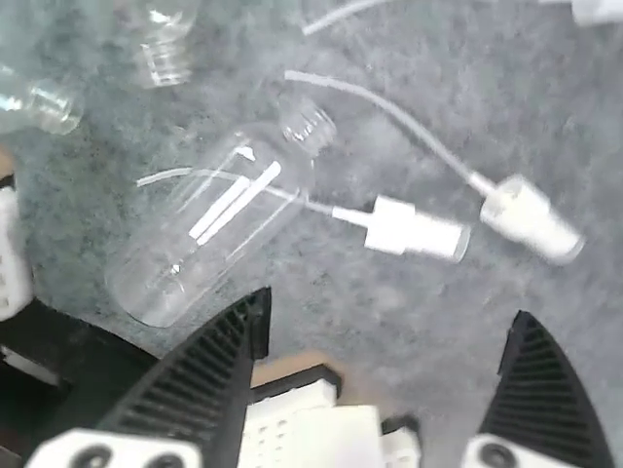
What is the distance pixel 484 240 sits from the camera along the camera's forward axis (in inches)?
8.37

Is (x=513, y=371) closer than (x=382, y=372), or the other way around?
(x=513, y=371)

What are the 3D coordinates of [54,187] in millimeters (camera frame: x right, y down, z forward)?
(-124, -22, 204)

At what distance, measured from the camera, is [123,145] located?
0.655 ft

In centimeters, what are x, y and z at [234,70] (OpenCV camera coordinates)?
(-3.8, -7.1, 19.1)

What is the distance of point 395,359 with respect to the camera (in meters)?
0.23

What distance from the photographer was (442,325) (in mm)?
225

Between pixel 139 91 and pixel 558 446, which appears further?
pixel 139 91

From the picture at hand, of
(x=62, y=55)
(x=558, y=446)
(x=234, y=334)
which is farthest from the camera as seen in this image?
(x=62, y=55)

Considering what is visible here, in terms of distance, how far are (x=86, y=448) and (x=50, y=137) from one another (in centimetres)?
16.8

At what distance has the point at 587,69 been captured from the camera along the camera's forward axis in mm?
194

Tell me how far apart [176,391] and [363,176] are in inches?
5.35

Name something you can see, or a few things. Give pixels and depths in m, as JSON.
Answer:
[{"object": "spray tops", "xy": [413, 229], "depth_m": 0.208}, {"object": "bottles", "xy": [209, 229], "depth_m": 0.211}]

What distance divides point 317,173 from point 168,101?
0.239 feet

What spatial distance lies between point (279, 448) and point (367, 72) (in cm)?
18.7

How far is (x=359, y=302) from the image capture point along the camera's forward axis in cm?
22.1

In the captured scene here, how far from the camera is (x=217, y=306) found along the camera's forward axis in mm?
223

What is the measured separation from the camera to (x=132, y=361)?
0.753 ft
